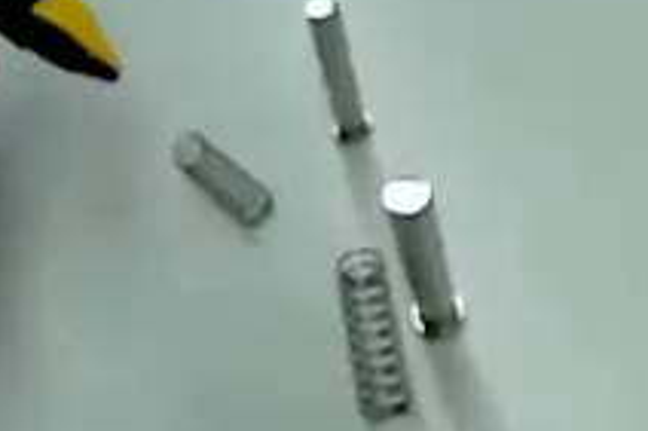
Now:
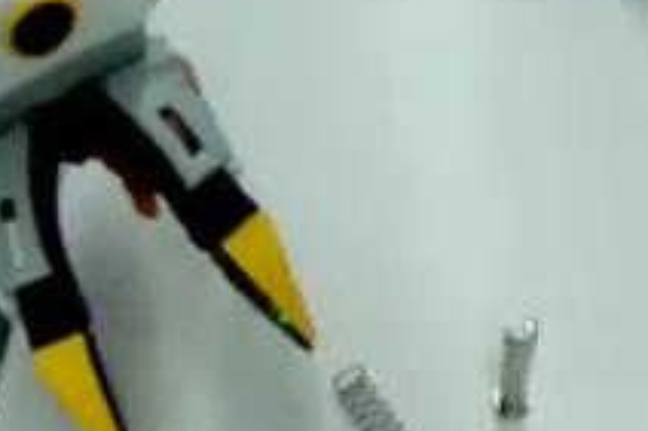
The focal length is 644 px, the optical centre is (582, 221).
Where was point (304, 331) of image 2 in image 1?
[121, 73]
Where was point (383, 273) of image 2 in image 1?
[223, 72]
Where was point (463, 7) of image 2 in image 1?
out of view
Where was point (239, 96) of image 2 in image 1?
out of view
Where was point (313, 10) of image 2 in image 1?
out of view
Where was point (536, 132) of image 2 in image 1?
out of view
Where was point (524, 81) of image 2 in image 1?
out of view
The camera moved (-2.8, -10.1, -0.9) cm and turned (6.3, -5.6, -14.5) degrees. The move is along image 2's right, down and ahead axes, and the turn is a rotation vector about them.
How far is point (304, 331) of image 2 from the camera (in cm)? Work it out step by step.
Match in image 1: (121, 73)
Lens distortion: too large to triangulate
Estimated depth ≈ 19.7 cm
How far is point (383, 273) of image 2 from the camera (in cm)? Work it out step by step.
Match in image 1: (223, 72)
Lens distortion: too large to triangulate
Estimated depth ≈ 29.1 cm
